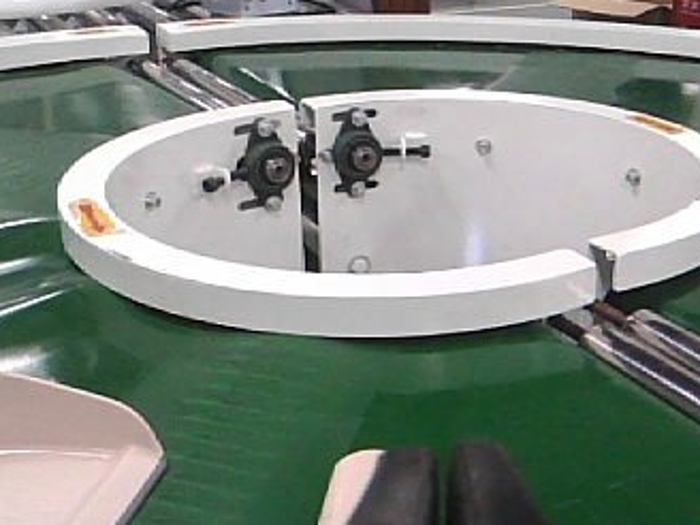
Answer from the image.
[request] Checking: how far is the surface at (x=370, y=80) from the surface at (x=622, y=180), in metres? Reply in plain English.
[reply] Straight line: 0.492 metres.
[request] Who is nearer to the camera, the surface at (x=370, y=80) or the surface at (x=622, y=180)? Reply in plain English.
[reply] The surface at (x=622, y=180) is in front.
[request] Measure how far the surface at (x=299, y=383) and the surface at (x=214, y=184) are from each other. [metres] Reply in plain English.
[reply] Just about 0.497 metres.
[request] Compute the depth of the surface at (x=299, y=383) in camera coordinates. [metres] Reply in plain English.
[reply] The surface at (x=299, y=383) sits about 0.690 metres away.
